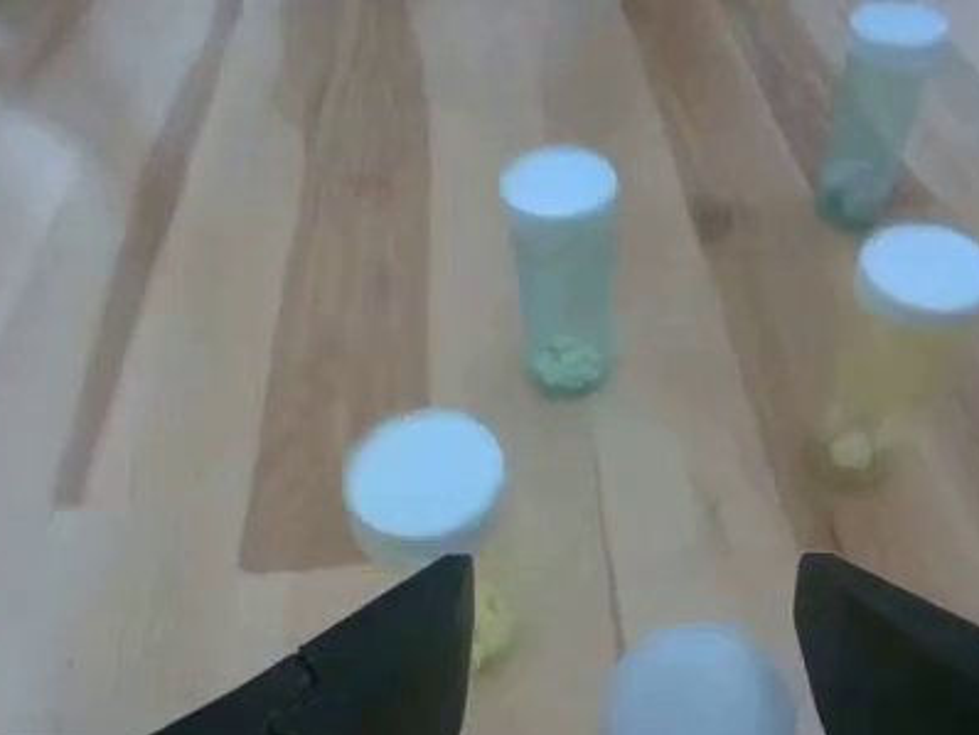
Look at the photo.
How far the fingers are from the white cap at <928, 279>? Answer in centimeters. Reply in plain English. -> The gap between the jaw tips and the white cap at <928, 279> is about 9.2 cm.
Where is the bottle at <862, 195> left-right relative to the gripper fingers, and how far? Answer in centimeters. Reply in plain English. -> The arm's lateral step to align the jaws with the bottle at <862, 195> is 8.5 cm right.
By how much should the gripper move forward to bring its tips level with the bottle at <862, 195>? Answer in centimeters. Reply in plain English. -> For the fingertips to be even with the bottle at <862, 195>, the arm must advance 16.9 cm.
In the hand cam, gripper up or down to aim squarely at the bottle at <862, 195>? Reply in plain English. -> Judging by the wrist camera, the tool tip reaches alignment with the bottle at <862, 195> by moving up.
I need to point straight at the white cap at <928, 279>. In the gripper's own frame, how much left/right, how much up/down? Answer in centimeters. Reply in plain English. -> The sideways and vertical offset from the gripper's axis to the white cap at <928, 279> is 6.1 cm right and 3.2 cm up.
